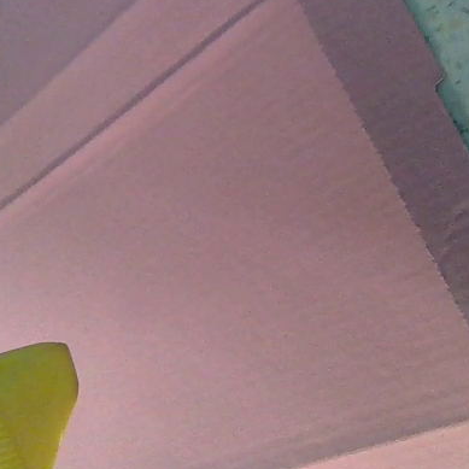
In this image, the depth of the box at 215,258 is roughly 16.1 cm.
Lining my fingers up with the box at 215,258 takes a sideways move of 3.1 cm to the left.
